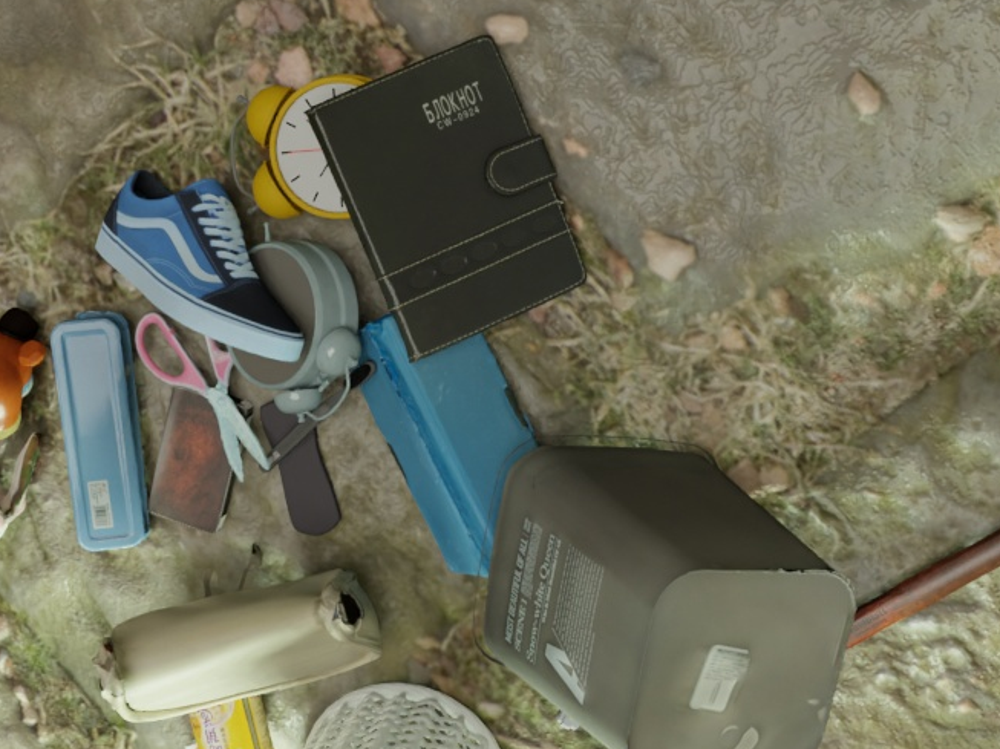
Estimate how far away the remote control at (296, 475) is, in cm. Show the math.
Edges: (273, 402), (315, 536)
True size across the line of sight ≈ 12.1 cm
Apparent size = sqrt((315 - 273)^2 + (536 - 402)^2) = 140 px
Focal length ≈ 1410 px
Distance = focal length * true size / apparent size = 1410 * 12.1 / 140 = 121.9 cm
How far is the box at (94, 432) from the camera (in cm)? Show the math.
Edges: (85, 312), (112, 551)
True size across the line of sight ≈ 21.2 cm
Apparent size = sqrt((112 - 85)^2 + (551 - 312)^2) = 241 px
Distance = focal length * true size / apparent size = 1410 * 21.2 / 241 = 124.0 cm
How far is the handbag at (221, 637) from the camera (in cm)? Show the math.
Edges: (99, 681), (375, 609)
True size across the line of sight ≈ 23.3 cm
Apparent size = sqrt((375 - 99)^2 + (681 - 609)^2) = 285 px
Distance = focal length * true size / apparent size = 1410 * 23.3 / 285 = 115.3 cm
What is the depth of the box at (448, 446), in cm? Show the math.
Edges: (364, 325), (488, 572)
True size across the line of sight ≈ 22.8 cm
Apparent size = sqrt((488 - 364)^2 + (572 - 325)^2) = 276 px
Distance = focal length * true size / apparent size = 1410 * 22.8 / 276 = 116.5 cm
